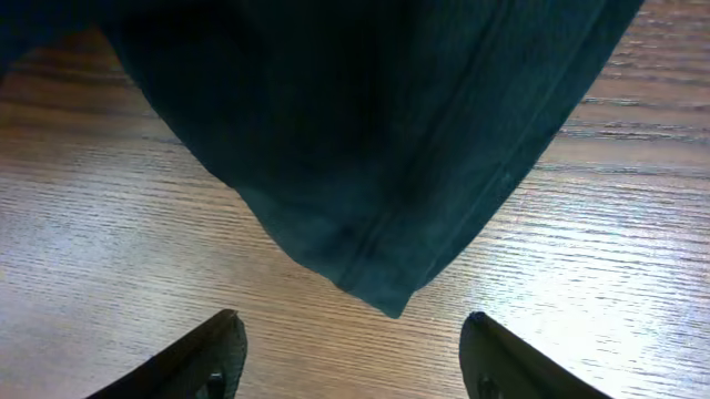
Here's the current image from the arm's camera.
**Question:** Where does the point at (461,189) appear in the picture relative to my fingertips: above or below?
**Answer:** Above

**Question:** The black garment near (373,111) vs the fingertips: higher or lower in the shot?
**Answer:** Higher

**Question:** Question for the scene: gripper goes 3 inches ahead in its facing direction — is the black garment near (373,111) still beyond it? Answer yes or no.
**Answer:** No

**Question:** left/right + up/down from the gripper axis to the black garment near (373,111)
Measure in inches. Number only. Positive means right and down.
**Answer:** [+0.3, -1.9]

